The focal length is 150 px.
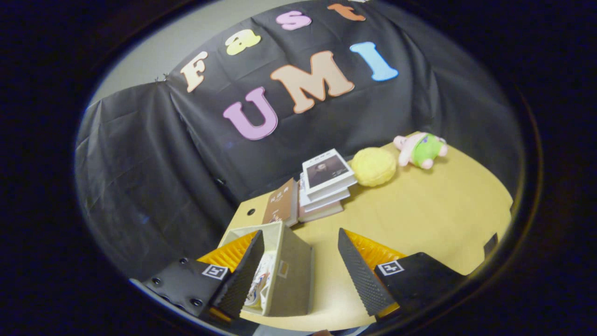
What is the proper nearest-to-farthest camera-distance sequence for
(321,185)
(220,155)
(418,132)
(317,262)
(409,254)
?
(409,254)
(317,262)
(321,185)
(418,132)
(220,155)

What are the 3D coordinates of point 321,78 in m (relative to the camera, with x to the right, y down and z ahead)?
(0.110, -0.631, 0.717)

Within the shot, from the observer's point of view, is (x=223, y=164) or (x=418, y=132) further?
(x=223, y=164)

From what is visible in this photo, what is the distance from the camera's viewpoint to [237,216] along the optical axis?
0.851m

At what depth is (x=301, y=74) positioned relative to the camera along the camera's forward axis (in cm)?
71.5

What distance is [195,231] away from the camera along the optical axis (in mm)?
685

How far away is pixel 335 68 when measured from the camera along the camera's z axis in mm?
668

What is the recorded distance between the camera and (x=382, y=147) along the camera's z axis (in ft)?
2.750

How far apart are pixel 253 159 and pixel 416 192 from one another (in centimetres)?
98.2

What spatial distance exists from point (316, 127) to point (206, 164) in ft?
2.847

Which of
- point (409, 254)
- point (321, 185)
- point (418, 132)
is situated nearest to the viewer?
point (409, 254)

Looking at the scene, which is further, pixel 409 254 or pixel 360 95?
pixel 360 95

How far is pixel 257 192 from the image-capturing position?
1.132 meters

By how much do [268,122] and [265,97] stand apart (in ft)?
0.604

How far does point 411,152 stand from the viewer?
460 millimetres

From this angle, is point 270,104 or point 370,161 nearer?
point 370,161

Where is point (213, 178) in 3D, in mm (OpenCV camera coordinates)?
(-672, 35, 1025)

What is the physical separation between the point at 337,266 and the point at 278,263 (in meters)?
0.186

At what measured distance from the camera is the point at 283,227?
1.059ft

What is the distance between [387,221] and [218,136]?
1150 mm

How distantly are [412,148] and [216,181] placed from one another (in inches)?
48.40

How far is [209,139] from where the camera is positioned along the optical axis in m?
0.985

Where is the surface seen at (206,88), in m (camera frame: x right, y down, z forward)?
(-0.699, -0.717, 0.790)
